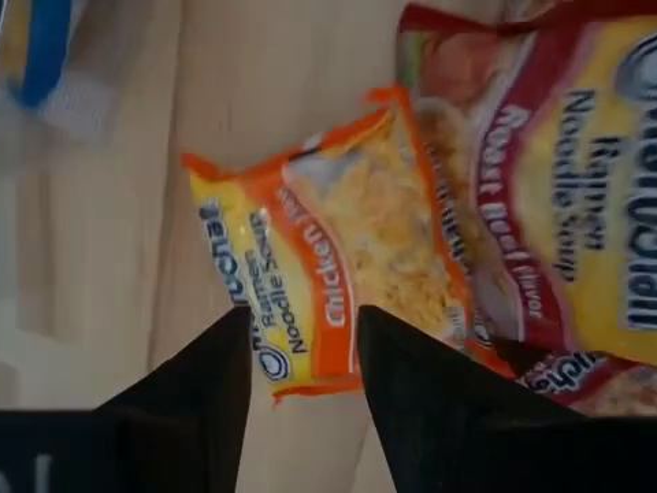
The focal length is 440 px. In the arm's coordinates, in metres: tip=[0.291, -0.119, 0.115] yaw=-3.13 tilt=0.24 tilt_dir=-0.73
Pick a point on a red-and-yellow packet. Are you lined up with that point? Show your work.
Red-and-yellow packet: pixel (570, 206)
Where the gripper would land: (327, 268)
Offset right in the image ≈ 0.081 m
Offset up in the image ≈ 0.026 m
Image right, in the arm's axes = (cos(yaw), sin(yaw)) = (cos(-3.13), sin(-3.13)) = (-1.000, -0.012)
Image up, in the arm's axes = (-sin(yaw), cos(yaw)) = (0.012, -1.000)
Move = offset right × image right + offset up × image up = 0.081 × (-1.000, -0.012) + 0.026 × (0.012, -1.000) = (-0.081, -0.027) m
Goal = tip + move = (0.291, -0.119) + (-0.081, -0.027) = (0.210, -0.146) m
Distance to move = √((-0.081)² + (-0.027)²) = 0.085 m
Lined up (within 0.02 m)? 0.085 ≥ 0.02, so no
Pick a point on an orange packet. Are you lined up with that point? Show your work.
Orange packet: pixel (318, 256)
Where the gripper would land: (327, 268)
Offset right in the image ≈ -0.004 m
Offset up in the image ≈ 0.004 m
Image right, in the arm's axes = (cos(yaw), sin(yaw)) = (cos(-3.13), sin(-3.13)) = (-1.000, -0.012)
Image up, in the arm's axes = (-sin(yaw), cos(yaw)) = (0.012, -1.000)
Move = offset right × image right + offset up × image up = -0.004 × (-1.000, -0.012) + 0.004 × (0.012, -1.000) = (0.004, -0.004) m
Goal = tip + move = (0.291, -0.119) + (0.004, -0.004) = (0.295, -0.123) m
Distance to move = √(0.004² + (-0.004)²) = 0.006 m
Lined up (within 0.02 m)? 0.006 < 0.02, so yes
